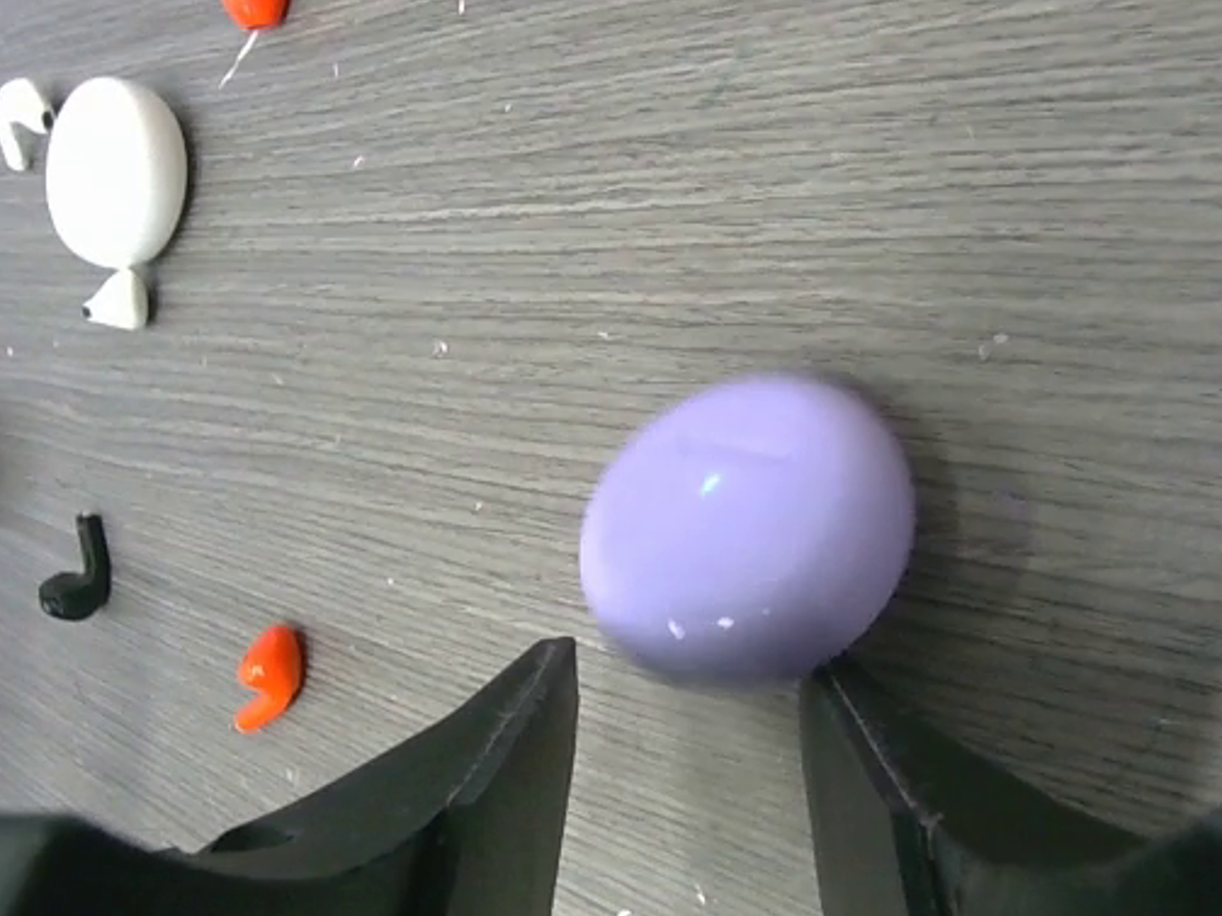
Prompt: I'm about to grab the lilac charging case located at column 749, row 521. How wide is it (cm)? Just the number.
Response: 4.8

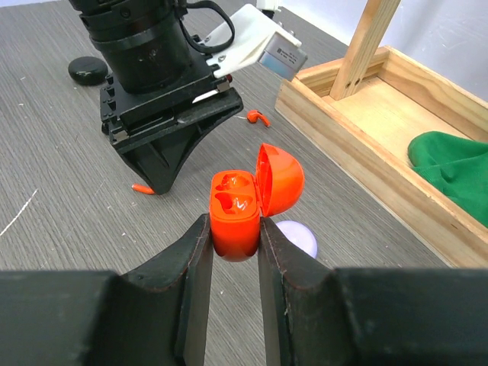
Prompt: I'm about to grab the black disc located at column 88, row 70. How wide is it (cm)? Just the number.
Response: 4.7

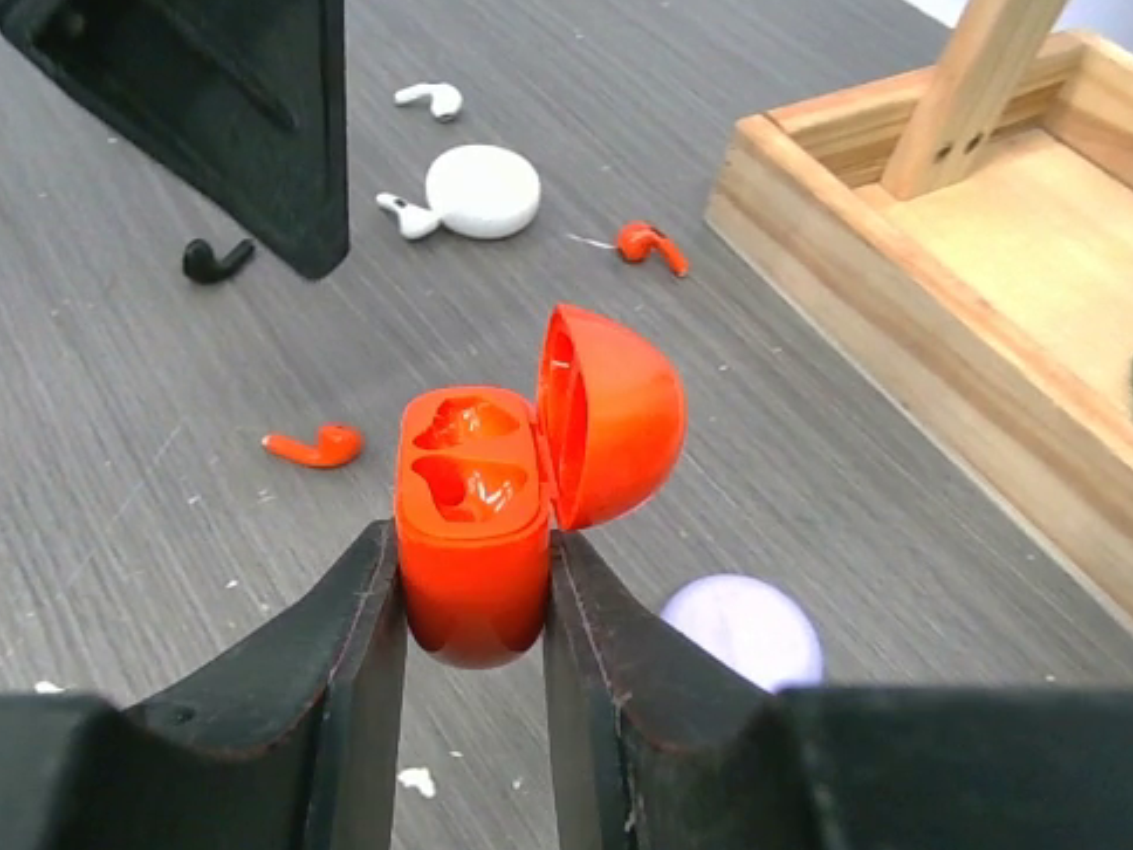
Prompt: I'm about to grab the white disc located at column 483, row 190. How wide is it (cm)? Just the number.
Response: 4.8

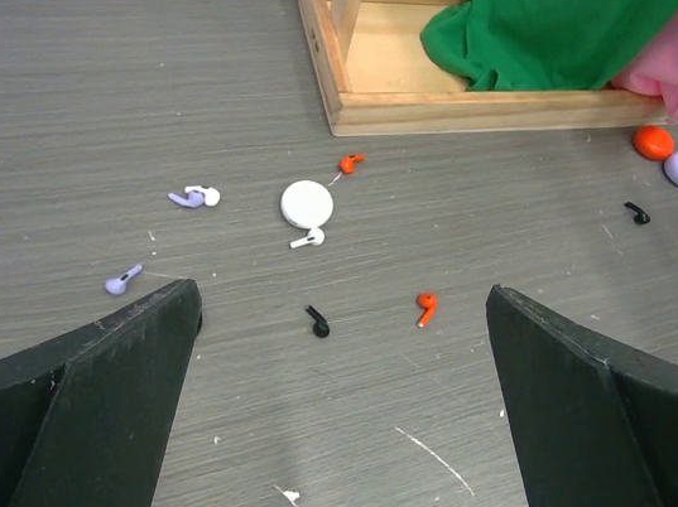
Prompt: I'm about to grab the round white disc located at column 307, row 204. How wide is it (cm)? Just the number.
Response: 4.9

